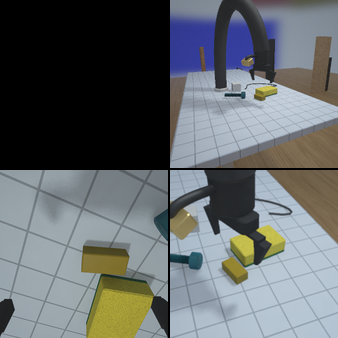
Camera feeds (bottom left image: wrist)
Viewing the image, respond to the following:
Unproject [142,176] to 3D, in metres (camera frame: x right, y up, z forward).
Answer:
(0.064, 0.085, 0.170)

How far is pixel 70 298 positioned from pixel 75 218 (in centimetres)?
13.1

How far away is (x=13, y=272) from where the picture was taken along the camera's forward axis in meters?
0.229

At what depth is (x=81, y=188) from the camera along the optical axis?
0.176 metres

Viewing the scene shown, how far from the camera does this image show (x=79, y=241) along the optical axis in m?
0.206

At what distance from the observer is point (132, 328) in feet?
0.756

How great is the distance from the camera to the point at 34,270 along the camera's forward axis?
0.744 ft

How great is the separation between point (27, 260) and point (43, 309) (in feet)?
0.312

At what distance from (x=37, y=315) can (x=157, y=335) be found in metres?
0.226

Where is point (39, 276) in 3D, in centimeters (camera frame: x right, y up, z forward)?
(-6.7, -3.4, 23.2)

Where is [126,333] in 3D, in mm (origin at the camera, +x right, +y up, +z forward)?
(64, -122, 237)

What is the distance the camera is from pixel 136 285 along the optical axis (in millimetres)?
218

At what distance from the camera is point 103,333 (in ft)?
0.773

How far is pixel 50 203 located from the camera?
184mm

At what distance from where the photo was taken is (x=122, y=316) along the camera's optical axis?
0.720 feet
